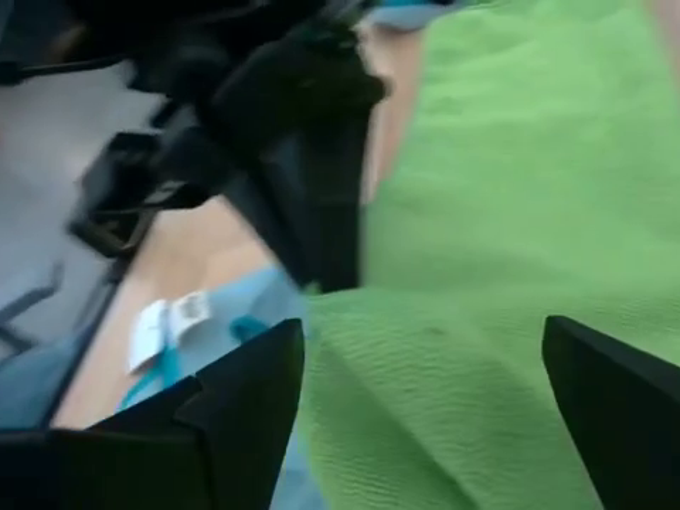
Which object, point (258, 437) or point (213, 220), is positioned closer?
point (258, 437)

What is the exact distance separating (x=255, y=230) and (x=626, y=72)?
0.752 feet

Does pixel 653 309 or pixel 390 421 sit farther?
pixel 653 309

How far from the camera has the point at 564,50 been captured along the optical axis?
283 millimetres

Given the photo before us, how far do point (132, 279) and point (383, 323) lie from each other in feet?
1.020

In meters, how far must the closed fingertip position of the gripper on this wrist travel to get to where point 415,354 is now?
0.012

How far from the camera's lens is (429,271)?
0.230 meters

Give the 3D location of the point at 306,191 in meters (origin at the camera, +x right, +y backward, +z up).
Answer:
(-0.010, -0.143, 0.019)

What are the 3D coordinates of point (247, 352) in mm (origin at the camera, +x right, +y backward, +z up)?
(-17, -85, -18)

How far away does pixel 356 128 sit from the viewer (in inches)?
6.37

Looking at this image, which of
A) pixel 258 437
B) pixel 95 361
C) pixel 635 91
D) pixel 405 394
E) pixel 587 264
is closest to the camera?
pixel 258 437

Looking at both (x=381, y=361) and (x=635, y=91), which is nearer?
(x=381, y=361)

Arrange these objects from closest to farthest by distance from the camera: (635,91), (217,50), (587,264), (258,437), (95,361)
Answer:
1. (258,437)
2. (217,50)
3. (587,264)
4. (635,91)
5. (95,361)

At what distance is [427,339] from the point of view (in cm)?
11.8

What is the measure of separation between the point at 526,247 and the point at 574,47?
6.29 inches

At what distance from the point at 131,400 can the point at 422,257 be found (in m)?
0.178

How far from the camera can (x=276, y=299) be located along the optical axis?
259mm

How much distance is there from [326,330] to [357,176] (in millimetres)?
58

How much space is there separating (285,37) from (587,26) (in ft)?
0.817

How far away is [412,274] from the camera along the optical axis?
0.235m

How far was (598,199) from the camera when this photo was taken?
0.205 metres

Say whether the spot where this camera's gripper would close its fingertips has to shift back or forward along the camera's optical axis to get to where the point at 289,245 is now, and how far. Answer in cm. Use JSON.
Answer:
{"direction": "forward", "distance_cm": 4.3}

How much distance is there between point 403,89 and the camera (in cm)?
35.0

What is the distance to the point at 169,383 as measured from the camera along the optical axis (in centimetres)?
25.1

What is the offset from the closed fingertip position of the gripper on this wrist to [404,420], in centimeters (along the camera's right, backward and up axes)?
(-0.3, -1.0, -2.4)

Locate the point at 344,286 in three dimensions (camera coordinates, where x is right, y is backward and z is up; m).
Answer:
(0.002, -0.148, -0.010)

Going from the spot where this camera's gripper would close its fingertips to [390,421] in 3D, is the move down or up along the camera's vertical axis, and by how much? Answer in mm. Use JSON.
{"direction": "down", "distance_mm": 25}
